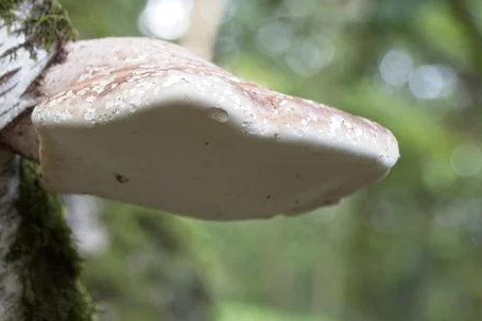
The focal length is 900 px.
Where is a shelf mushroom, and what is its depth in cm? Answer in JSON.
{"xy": [192, 137], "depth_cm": 32.7}
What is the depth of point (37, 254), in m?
0.426
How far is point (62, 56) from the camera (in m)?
0.425
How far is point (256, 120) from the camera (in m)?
0.309
